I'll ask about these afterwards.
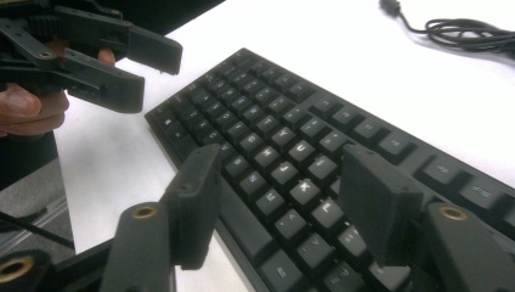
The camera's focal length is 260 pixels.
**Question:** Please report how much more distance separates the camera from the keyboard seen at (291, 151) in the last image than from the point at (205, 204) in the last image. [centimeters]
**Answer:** Around 10.1 cm

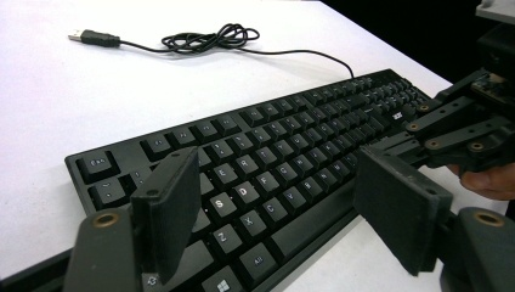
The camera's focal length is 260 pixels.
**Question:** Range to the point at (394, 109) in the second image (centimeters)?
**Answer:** Around 32.2 cm

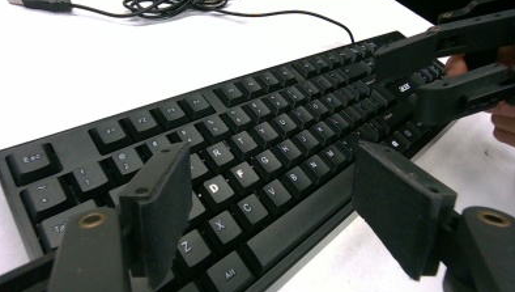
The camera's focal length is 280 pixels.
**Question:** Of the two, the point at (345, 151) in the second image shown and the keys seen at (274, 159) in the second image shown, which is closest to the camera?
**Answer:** The keys seen at (274, 159) in the second image shown

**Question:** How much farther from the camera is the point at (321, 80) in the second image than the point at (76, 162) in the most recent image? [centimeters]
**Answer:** 21.1 cm

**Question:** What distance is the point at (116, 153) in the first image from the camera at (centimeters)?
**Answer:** Around 25.9 cm

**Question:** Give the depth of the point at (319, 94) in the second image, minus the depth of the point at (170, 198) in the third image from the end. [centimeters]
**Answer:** 21.9 cm

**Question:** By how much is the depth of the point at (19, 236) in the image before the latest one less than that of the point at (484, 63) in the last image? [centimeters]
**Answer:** 6.9 cm

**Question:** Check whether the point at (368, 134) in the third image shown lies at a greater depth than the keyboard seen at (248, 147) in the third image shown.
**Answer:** Yes

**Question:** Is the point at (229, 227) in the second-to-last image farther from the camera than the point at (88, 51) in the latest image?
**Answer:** No

